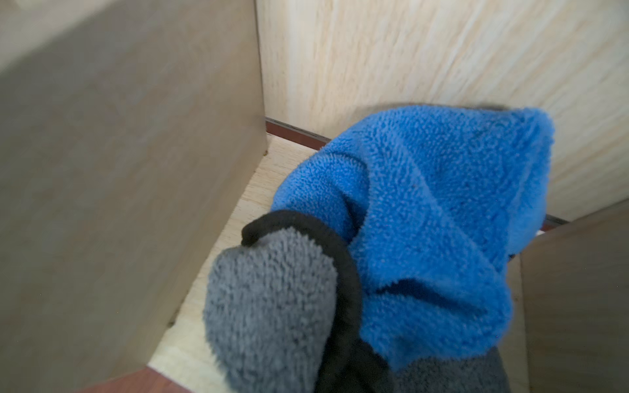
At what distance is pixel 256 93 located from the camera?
113mm

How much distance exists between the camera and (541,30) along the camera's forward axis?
66mm

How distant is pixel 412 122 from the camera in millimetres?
77

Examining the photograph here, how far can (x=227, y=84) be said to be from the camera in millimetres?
87

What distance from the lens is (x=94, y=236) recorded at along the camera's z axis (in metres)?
0.059

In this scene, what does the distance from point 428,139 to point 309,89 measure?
6.2 cm

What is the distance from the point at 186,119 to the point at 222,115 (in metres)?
0.020

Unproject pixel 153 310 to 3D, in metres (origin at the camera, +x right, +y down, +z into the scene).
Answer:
(-0.064, 0.045, 0.093)

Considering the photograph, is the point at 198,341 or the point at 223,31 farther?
the point at 198,341

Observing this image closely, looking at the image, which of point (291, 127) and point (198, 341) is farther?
point (291, 127)

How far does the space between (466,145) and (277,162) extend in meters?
0.111

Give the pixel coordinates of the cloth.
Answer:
(425, 203)

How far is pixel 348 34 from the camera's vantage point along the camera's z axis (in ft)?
0.281

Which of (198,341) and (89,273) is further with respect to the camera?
(198,341)

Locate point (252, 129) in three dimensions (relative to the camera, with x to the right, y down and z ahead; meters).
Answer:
(-0.030, -0.035, 0.123)

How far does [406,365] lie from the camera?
74 mm

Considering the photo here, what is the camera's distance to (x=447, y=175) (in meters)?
0.074

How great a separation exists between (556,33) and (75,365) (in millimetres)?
171
